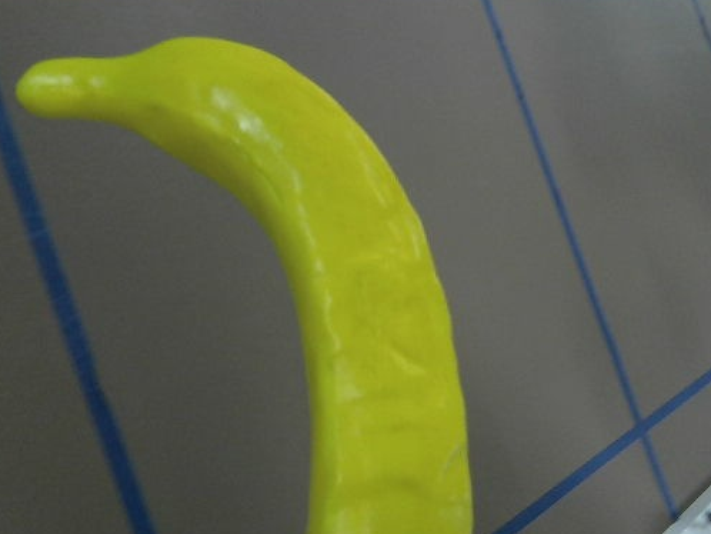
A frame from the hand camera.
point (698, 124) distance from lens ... 815 mm.
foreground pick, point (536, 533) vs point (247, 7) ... Point (247, 7).
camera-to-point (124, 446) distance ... 329 mm.
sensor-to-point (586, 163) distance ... 643 mm.
